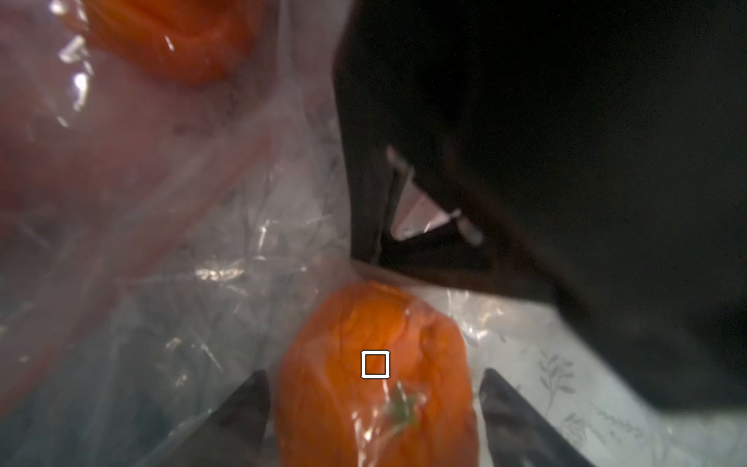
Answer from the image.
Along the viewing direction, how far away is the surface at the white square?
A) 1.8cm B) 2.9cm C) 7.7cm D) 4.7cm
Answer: C)
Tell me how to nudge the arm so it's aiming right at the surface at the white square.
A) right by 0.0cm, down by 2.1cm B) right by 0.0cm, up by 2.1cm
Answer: B)
